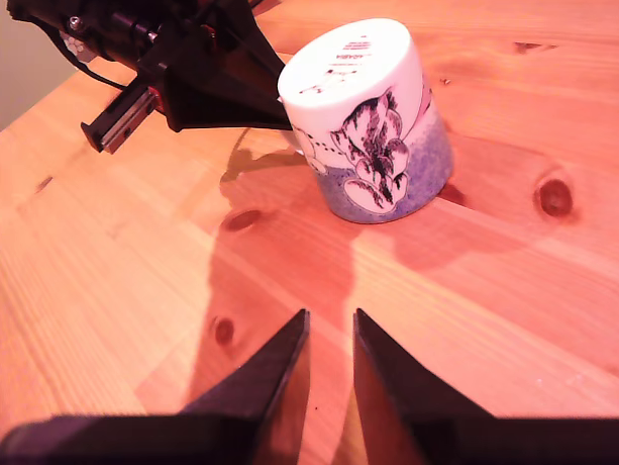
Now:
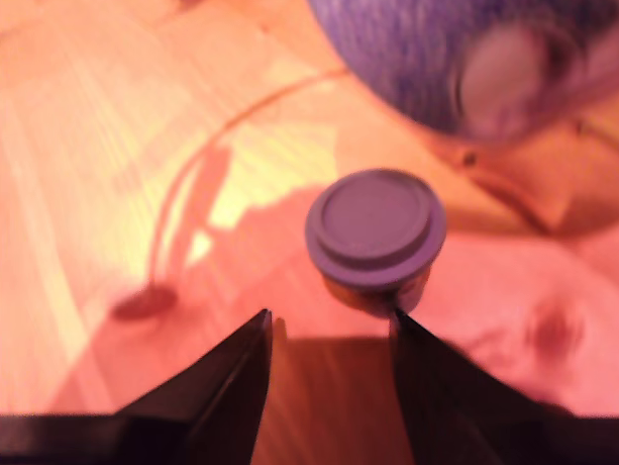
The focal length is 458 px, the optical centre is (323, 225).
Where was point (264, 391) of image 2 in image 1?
on the gripper
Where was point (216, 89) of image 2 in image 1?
hidden
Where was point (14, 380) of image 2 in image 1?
[188, 273]
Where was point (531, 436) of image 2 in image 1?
on the gripper
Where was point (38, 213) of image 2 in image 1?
[169, 208]
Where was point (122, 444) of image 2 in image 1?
on the gripper
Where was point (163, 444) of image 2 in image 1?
on the gripper
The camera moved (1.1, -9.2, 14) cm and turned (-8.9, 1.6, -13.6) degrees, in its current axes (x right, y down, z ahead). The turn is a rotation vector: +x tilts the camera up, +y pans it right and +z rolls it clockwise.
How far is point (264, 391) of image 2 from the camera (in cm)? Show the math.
Match in image 1: it moves with the camera, so can't triangulate
Depth by eye: about 11.9 cm
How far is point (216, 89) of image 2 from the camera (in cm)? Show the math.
Match in image 1: hidden, so can't triangulate
Depth by eye: about 23.5 cm
